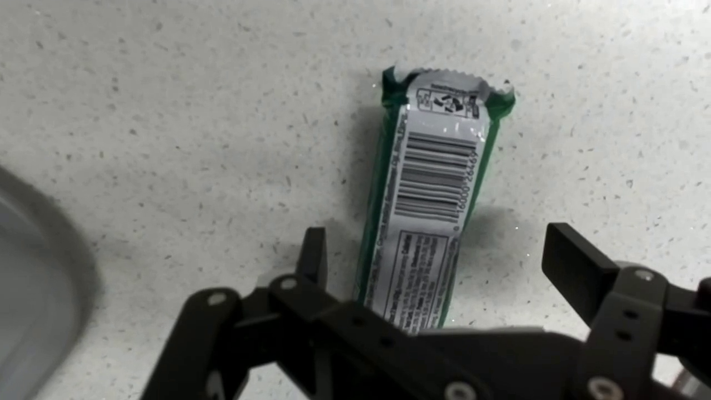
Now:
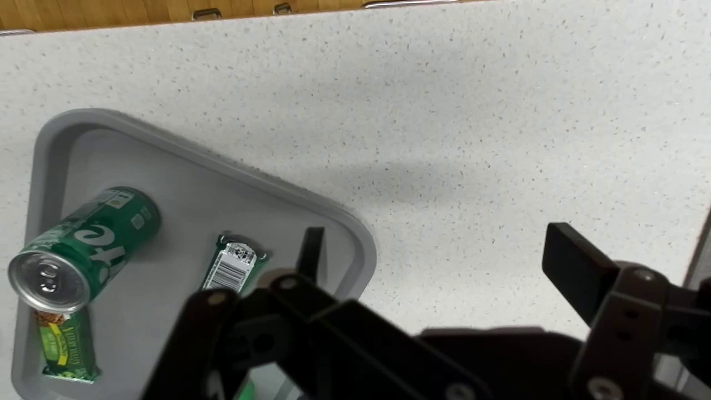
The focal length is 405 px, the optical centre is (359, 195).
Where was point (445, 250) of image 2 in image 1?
hidden
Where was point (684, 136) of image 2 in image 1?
[689, 216]
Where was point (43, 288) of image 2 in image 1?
out of view
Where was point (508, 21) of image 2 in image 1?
out of view
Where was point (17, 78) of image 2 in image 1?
out of view
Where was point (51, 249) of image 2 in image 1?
out of view
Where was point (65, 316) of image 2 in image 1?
out of view
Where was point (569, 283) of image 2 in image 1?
on the gripper
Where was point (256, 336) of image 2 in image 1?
on the gripper
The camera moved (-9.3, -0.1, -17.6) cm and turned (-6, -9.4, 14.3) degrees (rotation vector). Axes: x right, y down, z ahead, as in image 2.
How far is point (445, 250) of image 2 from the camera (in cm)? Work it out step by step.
In image 1: hidden, so can't triangulate
Depth ~ 38.8 cm
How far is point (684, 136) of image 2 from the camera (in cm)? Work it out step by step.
In image 1: (689, 216)
Lens distortion: small
Corrected for the turn = (689, 216) rotated by (6, 9.4, -14.3) degrees = (810, 67)
Parallax in x = 810 - 684 = 126 px
Pixels from centre = 810 - 359 = 451 px
Depth = (focal length * move right - pixels from centre * move ahead) / parallax = (405 * (-9.3) - 451 * (-17.6)) / 126 = (-3766.5 - (-7937.6)) / 126 = 4171.1 / 126 = 33.1 cm
